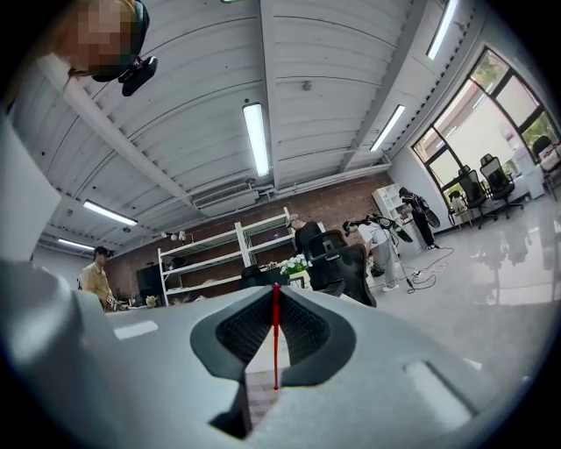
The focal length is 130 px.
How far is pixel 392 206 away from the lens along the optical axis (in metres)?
2.817

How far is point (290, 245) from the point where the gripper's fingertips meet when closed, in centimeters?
277.0

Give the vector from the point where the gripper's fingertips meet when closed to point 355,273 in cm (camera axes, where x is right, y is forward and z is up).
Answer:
(56.9, 74.8, -32.4)

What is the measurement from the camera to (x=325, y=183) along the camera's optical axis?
3.129m

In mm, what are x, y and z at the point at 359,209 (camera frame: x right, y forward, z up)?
(2098, 3099, 328)

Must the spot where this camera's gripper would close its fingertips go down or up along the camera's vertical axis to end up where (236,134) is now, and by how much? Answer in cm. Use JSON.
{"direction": "up", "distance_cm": 130.0}

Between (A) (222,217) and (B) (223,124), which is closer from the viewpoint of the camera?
(B) (223,124)

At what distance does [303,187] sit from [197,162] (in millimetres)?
2192

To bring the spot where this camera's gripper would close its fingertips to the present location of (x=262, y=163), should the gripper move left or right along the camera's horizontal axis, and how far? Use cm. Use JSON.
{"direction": "left", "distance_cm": 23.8}

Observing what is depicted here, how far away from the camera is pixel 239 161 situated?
2.164 meters

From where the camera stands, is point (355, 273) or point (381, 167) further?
point (381, 167)

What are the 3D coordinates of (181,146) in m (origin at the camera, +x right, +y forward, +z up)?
(-1.348, 1.450, 1.058)

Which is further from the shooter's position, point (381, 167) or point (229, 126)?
point (381, 167)

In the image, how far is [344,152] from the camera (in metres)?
2.392

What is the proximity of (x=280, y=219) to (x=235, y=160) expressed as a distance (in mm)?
1367

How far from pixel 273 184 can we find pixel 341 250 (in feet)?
7.926

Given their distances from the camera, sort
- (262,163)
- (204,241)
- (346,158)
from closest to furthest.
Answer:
(262,163)
(204,241)
(346,158)

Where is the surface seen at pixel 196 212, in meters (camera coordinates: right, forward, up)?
(-2.112, 3.093, 0.237)

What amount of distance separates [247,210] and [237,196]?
1.892ft

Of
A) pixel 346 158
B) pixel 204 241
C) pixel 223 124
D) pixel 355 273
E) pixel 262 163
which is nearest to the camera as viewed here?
pixel 355 273

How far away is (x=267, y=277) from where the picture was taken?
1795mm

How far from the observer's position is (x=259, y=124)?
1.295 m

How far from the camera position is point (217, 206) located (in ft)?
8.839

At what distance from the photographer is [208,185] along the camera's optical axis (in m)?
2.314

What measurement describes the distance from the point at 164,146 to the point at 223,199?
144.2 centimetres

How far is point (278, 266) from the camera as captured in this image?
2075 millimetres

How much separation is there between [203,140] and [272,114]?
99.9 cm
